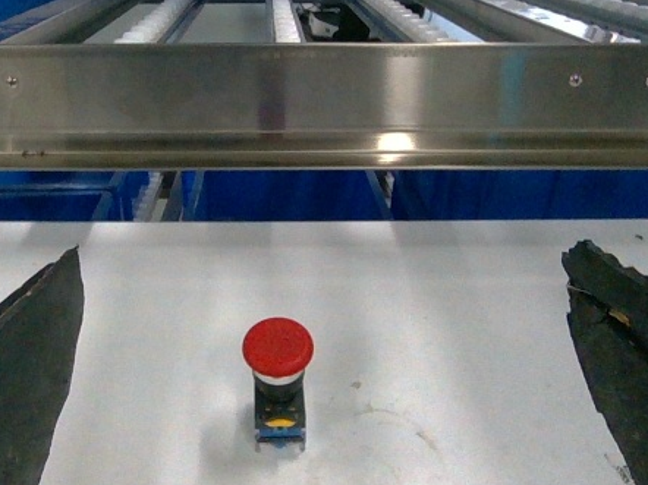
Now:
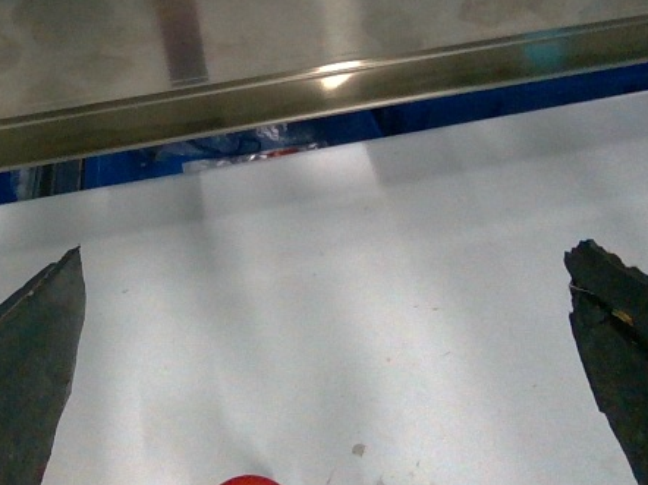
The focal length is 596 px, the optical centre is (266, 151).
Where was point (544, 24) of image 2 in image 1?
[501, 127]
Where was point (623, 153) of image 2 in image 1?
hidden
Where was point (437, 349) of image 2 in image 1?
[422, 339]
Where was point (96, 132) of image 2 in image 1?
[219, 155]
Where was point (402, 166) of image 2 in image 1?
[415, 237]
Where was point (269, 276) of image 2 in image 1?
[309, 283]
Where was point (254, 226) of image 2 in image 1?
[304, 255]
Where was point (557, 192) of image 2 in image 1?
[528, 266]
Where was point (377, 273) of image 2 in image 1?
[386, 292]
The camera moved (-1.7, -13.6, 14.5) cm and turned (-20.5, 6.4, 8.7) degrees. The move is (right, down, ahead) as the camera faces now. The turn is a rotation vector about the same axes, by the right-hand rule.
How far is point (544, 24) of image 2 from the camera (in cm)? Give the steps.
In image 1: (501, 127)
Lens distortion: small
With the camera's turn undone = (501, 127) rotated by (20.5, -6.4, -8.7) degrees = (421, -127)
Parallax in y = -127 - 24 = -151 px
Pixels from centre = -127 - 151 = -278 px
Depth = (focal length · move down - pixels from centre · move ahead) / parallax = (596 · (-13.6) - (-278) · 14.5) / (-151) = (-8105.6 - (-4031)) / (-151) = -4074.6 / (-151) = 27.0 cm
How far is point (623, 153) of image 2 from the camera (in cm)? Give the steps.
In image 1: hidden, so can't triangulate
Depth by eye ≈ 36.8 cm
